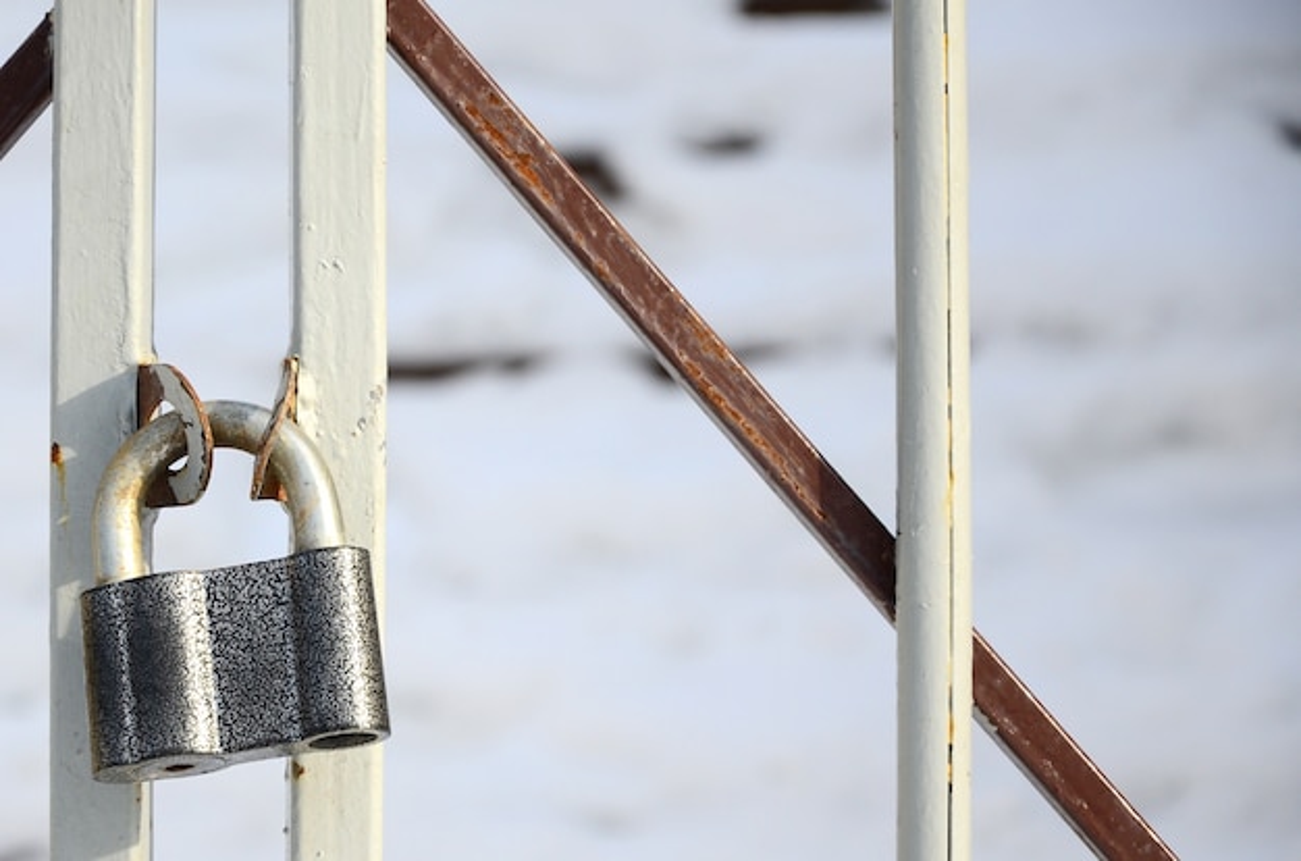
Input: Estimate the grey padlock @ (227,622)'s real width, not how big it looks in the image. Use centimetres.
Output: 7.7 cm.
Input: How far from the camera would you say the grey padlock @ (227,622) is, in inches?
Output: 29.1 in.
